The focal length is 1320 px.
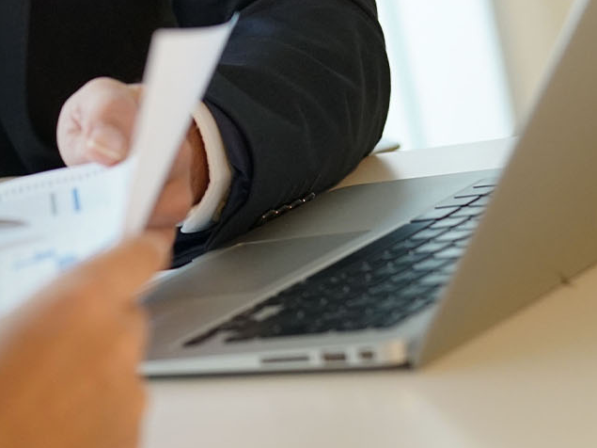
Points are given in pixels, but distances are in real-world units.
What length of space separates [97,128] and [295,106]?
25cm

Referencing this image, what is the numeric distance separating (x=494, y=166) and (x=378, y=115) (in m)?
0.16

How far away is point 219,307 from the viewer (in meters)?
0.61

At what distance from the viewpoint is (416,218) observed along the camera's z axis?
2.35 ft

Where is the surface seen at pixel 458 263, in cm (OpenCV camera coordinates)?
(5, 1, 45)

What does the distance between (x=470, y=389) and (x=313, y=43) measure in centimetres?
53

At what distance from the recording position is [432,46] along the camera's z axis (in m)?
2.53

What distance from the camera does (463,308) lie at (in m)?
0.49

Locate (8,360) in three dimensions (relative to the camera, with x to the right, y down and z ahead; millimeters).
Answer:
(-77, 36, 350)

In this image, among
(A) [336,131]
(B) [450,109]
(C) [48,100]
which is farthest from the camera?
(B) [450,109]

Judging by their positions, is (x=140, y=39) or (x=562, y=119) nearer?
(x=562, y=119)

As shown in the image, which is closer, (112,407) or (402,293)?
(112,407)

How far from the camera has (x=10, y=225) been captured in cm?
49

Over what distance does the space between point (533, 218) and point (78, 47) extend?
0.73 m

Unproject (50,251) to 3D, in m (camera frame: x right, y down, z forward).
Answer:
(-0.08, 0.01, 0.45)

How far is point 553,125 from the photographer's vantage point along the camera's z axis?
1.53ft

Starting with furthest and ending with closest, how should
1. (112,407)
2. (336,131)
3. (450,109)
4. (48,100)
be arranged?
(450,109)
(48,100)
(336,131)
(112,407)

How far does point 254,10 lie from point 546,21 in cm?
159

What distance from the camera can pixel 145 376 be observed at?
1.80ft

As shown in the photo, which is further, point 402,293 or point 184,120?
point 402,293

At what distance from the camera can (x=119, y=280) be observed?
1.24ft

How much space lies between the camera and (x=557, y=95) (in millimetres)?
455

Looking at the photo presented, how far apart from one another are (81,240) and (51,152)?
2.27 ft
